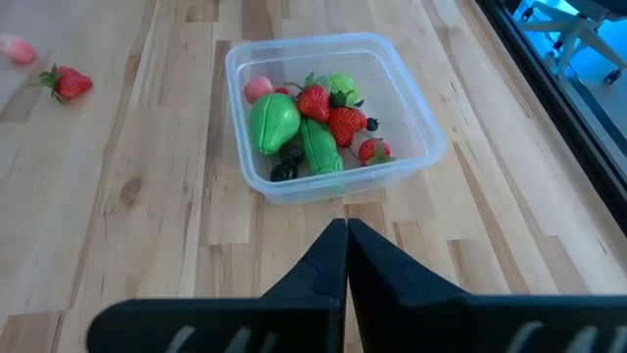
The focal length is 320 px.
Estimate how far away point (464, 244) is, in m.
0.298
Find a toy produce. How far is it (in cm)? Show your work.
Location: (325, 161)
Endpoints: (304, 150), (334, 141)
Size in pixels = √((334 - 304)² + (150 - 141)²) = 31 px
Physical size ≈ 3.1 cm
Distance = focal length · physical size / size in pixels = 320 · 3.1 / 31 = 32.0 cm
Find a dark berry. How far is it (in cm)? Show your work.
Location: (284, 173)
Endpoints: (271, 173), (297, 170)
Size in pixels = √((297 - 271)² + (173 - 170)²) = 26 px
Physical size ≈ 2.5 cm
Distance = focal length · physical size / size in pixels = 320 · 2.5 / 26 = 30.8 cm
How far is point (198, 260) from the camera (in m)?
0.269
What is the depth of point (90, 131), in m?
0.325
